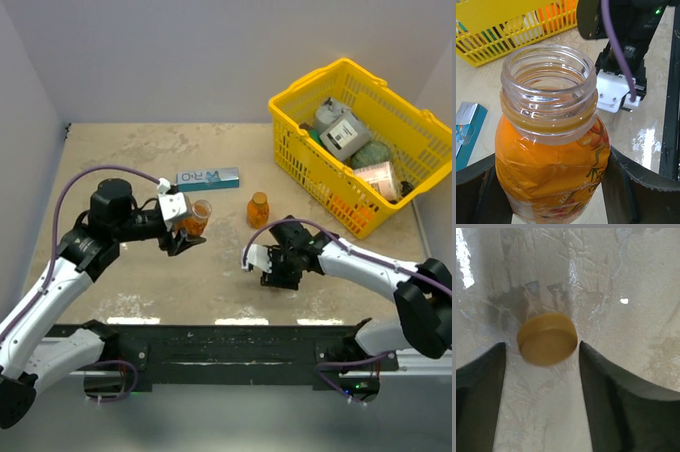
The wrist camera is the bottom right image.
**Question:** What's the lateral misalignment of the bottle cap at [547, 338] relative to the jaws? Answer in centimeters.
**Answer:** Right by 0.4cm

